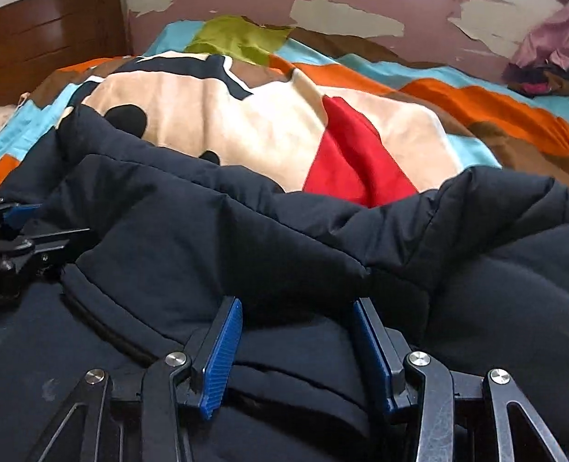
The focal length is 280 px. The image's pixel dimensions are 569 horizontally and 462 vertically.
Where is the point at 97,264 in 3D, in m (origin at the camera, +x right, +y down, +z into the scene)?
(-0.100, 0.017, 0.127)

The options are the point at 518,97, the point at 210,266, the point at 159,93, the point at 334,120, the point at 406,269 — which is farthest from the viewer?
the point at 518,97

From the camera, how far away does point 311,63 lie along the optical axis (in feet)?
1.623

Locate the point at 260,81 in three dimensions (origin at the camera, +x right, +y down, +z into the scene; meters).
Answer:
(-0.036, -0.214, 0.367)

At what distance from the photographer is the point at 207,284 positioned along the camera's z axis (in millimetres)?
131

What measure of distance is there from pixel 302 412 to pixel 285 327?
0.139 feet

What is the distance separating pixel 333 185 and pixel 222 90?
0.191m

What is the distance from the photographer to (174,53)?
400mm

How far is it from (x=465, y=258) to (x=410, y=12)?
90.0 cm

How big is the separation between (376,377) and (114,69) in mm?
630

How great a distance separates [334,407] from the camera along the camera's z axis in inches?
3.16

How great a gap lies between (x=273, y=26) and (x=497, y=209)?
92.4 centimetres

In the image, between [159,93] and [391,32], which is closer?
[159,93]

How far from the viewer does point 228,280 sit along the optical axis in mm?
132

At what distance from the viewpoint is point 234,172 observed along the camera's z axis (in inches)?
6.14

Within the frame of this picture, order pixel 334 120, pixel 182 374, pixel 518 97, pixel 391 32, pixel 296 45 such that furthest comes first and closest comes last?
pixel 391 32 > pixel 296 45 > pixel 518 97 > pixel 334 120 > pixel 182 374

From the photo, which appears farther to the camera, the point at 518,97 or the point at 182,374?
the point at 518,97

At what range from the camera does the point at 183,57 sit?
363 millimetres

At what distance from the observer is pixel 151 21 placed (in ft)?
3.073

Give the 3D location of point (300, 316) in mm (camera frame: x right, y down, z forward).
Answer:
(7, 38, 124)

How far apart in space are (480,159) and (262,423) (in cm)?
29.5

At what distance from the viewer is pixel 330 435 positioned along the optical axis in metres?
0.079

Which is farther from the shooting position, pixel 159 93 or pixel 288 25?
pixel 288 25
